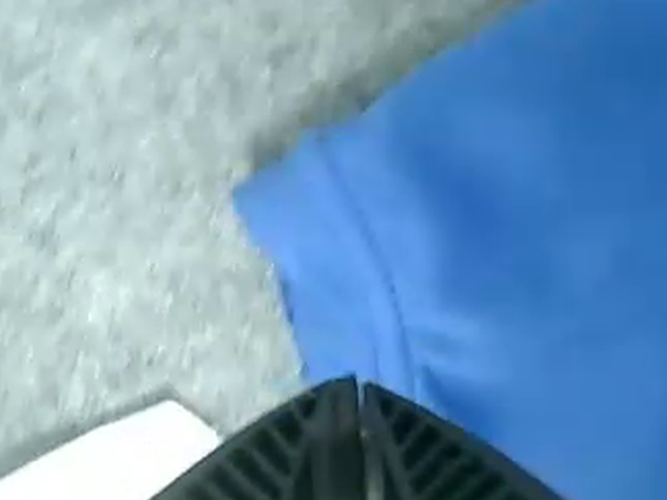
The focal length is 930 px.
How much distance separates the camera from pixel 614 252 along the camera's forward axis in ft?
0.676

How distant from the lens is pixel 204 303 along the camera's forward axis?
22.5cm

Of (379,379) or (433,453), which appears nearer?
(433,453)

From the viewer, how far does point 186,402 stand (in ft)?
0.755

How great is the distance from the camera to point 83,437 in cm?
23.1

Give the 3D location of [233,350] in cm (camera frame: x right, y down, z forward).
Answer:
(-2.4, 2.4, 22.6)

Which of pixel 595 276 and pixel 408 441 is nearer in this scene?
pixel 408 441

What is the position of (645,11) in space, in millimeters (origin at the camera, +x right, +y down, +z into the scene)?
(67, -51, 194)

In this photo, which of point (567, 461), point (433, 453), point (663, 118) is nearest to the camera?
point (433, 453)

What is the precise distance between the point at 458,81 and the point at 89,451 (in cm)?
12.4

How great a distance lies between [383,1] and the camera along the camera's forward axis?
20.4 cm

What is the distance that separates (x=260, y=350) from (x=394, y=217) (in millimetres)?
47

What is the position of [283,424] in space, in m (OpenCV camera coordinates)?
(-0.007, 0.023, 0.122)

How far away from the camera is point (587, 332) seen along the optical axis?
211mm

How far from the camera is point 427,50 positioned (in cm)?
20.4

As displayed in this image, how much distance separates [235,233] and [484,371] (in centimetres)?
6.7

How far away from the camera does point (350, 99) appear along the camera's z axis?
209mm

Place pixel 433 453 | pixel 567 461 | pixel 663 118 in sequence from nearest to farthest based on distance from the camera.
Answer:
pixel 433 453 → pixel 663 118 → pixel 567 461

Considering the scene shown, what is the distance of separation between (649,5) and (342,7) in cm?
6.6

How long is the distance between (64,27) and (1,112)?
25 millimetres

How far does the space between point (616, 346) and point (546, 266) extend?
25mm

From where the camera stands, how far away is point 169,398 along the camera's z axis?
231 mm
